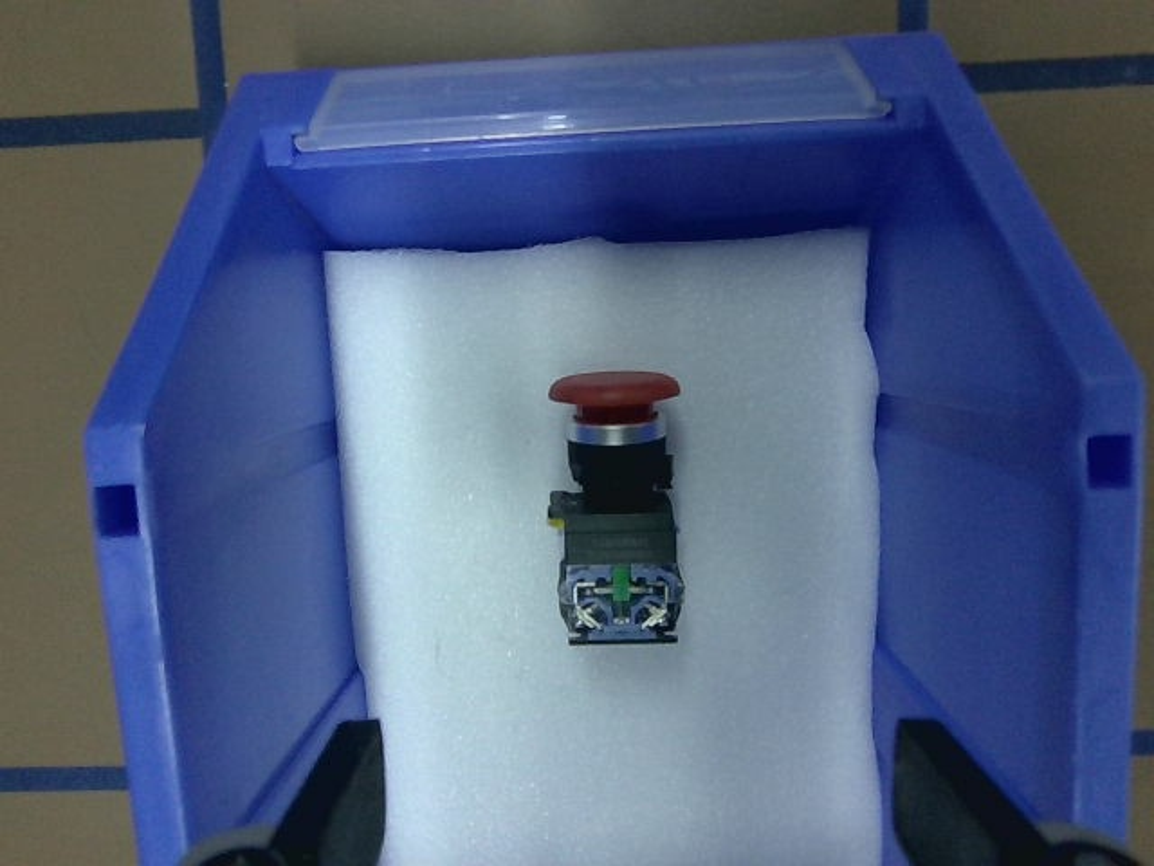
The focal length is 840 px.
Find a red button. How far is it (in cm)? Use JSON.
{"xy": [619, 396], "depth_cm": 22.8}
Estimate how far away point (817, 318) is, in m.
0.260
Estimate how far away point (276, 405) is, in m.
0.224
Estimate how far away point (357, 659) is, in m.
0.277
